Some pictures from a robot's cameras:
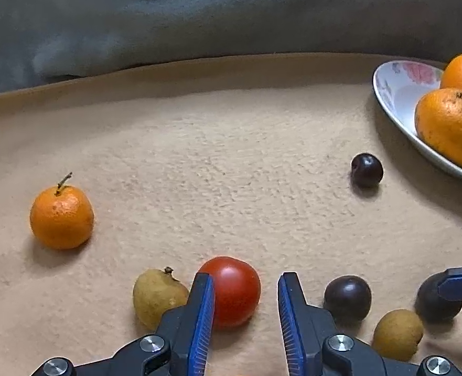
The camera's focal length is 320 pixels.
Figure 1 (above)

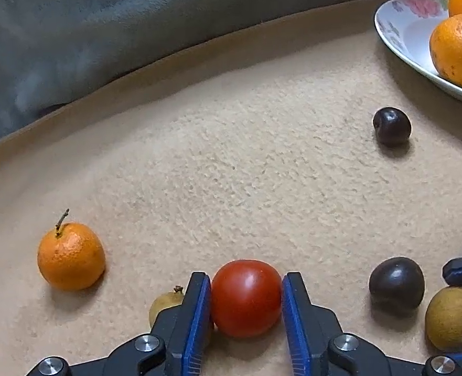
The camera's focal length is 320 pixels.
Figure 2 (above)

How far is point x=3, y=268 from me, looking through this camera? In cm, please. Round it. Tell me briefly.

The range from the camera to point x=3, y=268 is 17cm.

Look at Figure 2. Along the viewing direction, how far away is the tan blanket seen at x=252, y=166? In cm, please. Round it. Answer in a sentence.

The estimated depth of the tan blanket seen at x=252, y=166 from the camera is 18cm.

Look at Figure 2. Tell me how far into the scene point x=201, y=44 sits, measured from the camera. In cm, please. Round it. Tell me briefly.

The photo places point x=201, y=44 at a depth of 24cm.

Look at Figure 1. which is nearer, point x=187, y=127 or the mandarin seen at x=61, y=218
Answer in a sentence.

The nearer to the camera, of point x=187, y=127 and the mandarin seen at x=61, y=218, is the mandarin seen at x=61, y=218.

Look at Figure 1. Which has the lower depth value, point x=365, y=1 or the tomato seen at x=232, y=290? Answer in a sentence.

Comparing point x=365, y=1 with the tomato seen at x=232, y=290, the nearer to the camera is the tomato seen at x=232, y=290.

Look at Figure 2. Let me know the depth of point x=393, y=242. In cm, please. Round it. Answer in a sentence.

From where the picture was taken, point x=393, y=242 is about 14cm away.

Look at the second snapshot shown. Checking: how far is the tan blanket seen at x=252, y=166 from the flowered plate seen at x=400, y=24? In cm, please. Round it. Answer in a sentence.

Measured point to point, the tan blanket seen at x=252, y=166 and the flowered plate seen at x=400, y=24 are 18cm apart.

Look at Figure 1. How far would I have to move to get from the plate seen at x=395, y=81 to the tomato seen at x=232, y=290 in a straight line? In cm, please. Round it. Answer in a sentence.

The plate seen at x=395, y=81 and the tomato seen at x=232, y=290 are 25cm apart.

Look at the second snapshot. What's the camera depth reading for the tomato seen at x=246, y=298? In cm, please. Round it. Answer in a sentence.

Looking through the camera, the tomato seen at x=246, y=298 is about 11cm away.

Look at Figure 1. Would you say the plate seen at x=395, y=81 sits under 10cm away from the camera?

no

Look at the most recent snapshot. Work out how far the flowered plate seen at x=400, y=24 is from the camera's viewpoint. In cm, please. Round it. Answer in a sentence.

From the lens, the flowered plate seen at x=400, y=24 is about 21cm away.

